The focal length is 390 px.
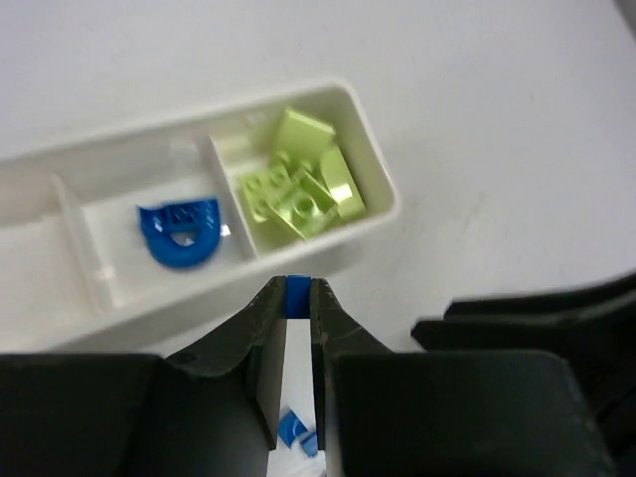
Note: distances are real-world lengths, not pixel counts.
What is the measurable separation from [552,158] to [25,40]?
42.8cm

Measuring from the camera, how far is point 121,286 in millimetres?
236

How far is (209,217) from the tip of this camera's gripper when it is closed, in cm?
11.5

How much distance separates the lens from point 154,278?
0.242m

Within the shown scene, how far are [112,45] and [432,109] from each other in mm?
252

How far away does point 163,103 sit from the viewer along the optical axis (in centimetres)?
27.2

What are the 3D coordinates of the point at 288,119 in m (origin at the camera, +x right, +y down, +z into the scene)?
(-0.019, -0.076, 0.237)

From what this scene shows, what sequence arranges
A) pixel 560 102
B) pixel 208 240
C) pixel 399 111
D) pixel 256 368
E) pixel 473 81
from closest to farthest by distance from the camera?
pixel 256 368, pixel 208 240, pixel 399 111, pixel 473 81, pixel 560 102

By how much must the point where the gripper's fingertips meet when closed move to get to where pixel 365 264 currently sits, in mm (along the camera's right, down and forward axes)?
(39, -1, 136)

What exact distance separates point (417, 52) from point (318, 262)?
214 millimetres

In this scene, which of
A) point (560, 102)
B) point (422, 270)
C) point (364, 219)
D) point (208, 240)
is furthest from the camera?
point (560, 102)

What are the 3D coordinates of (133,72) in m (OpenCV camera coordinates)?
(-0.131, -0.121, 0.271)

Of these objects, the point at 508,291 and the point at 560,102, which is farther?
the point at 560,102

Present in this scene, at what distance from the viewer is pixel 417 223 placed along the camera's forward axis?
0.304 metres

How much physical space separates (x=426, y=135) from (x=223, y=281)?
21.9cm

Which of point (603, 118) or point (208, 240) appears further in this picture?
point (603, 118)

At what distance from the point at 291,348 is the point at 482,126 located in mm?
253

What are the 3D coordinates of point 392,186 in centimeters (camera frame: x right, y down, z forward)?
(4.3, -3.5, 23.3)

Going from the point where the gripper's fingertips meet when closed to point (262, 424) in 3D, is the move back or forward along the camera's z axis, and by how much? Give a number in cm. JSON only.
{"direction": "back", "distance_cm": 7.1}

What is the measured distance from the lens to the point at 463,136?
33.5cm

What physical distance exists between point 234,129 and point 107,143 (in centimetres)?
7.0

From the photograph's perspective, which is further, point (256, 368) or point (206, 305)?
point (206, 305)

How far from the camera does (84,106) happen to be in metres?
0.257

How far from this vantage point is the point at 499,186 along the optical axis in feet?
1.095

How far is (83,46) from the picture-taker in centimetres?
26.6

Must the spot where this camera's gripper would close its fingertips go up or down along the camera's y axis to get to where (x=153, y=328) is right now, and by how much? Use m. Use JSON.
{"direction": "down", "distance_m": 0.036}

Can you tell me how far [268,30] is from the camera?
308 mm
